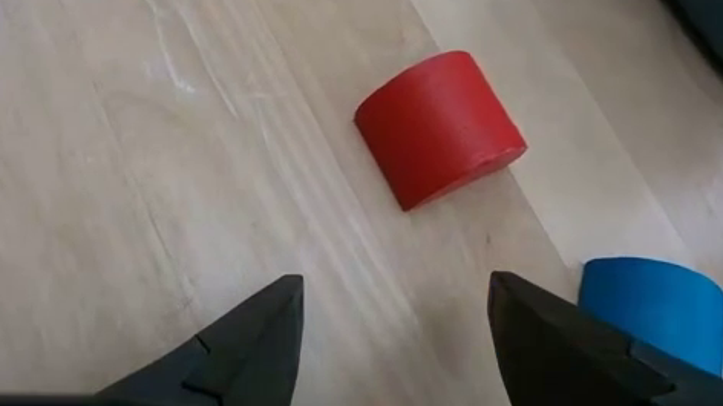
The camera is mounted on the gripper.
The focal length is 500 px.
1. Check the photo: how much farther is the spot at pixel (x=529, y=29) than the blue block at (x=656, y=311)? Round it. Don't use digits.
Five centimetres
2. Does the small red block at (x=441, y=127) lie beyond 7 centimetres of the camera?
Yes
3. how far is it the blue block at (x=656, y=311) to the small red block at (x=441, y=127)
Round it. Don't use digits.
Seven centimetres
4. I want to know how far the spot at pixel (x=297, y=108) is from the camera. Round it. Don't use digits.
Thirteen centimetres
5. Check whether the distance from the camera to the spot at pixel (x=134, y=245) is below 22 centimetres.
Yes
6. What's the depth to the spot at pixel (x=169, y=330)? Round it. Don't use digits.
Ten centimetres
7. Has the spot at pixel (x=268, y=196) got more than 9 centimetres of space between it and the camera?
Yes
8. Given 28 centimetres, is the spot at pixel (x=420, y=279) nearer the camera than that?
Yes
